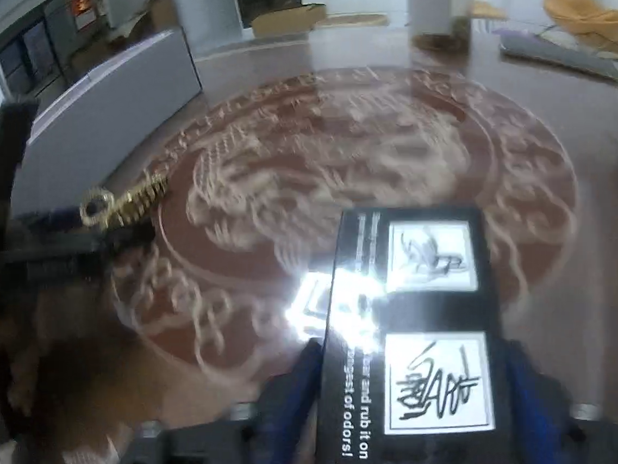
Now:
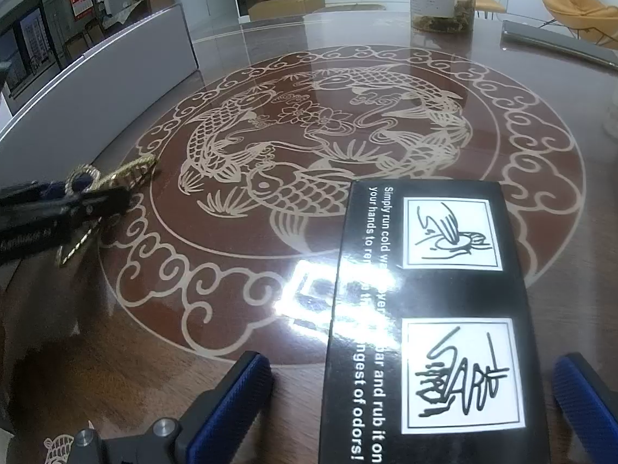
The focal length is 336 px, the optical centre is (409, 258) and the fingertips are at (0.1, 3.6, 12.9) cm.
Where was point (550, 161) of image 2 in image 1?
[543, 182]
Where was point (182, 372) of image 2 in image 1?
[197, 392]
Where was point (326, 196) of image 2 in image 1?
[327, 226]
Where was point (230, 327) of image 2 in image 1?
[239, 348]
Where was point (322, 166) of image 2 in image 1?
[323, 196]
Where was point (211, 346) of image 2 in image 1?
[223, 367]
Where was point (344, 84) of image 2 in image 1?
[345, 109]
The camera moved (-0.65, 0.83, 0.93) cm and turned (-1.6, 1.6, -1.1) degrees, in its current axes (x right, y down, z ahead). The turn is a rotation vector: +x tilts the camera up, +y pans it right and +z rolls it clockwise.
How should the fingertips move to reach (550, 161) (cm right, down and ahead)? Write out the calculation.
Match in image 1: (543, 182)
Lens distortion: too large to triangulate
Estimated depth ≈ 18.4 cm
Right of the camera ≈ 8.5 cm
Down from the camera ≈ -5.9 cm
Offset = (right, down, depth) - fingertips = (8.5, -5.9, 18.4) - (0.1, 3.6, 12.9) = (8.4, -9.5, 5.5) cm
If I closed now, would that point be between the fingertips? no
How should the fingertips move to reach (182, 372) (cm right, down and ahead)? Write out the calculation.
Match in image 1: (197, 392)
Lens distortion: too large to triangulate
Estimated depth ≈ 11.0 cm
Right of the camera ≈ -9.4 cm
Down from the camera ≈ 4.7 cm
Offset = (right, down, depth) - fingertips = (-9.4, 4.7, 11.0) - (0.1, 3.6, 12.9) = (-9.5, 1.1, -1.9) cm
If I closed now, would that point be between the fingertips? no
